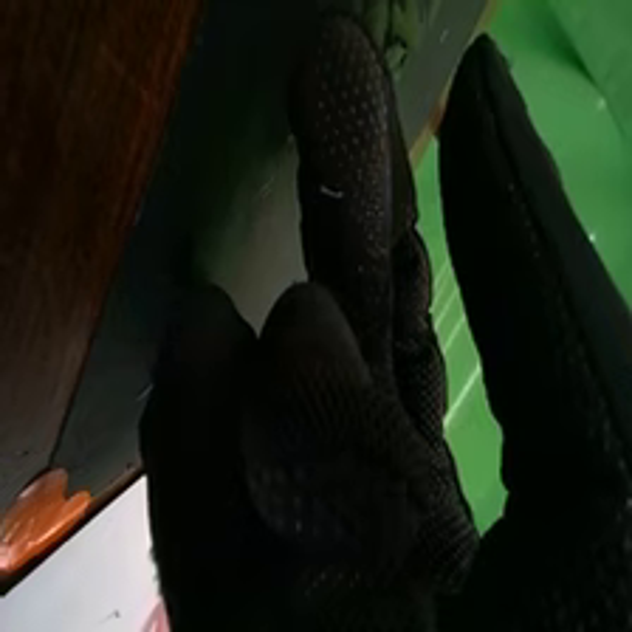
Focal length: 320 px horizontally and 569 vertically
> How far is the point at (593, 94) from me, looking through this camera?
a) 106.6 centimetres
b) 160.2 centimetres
a)
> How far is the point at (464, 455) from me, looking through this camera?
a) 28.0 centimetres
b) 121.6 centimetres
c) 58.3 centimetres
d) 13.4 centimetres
b)
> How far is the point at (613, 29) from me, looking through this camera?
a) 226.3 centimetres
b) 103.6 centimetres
b)
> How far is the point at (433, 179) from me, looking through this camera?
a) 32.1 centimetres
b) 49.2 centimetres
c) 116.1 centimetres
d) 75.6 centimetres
c)
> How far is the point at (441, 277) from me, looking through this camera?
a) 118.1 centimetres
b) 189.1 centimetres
a)
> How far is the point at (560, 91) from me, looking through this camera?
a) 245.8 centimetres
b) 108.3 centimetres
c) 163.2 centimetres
b)
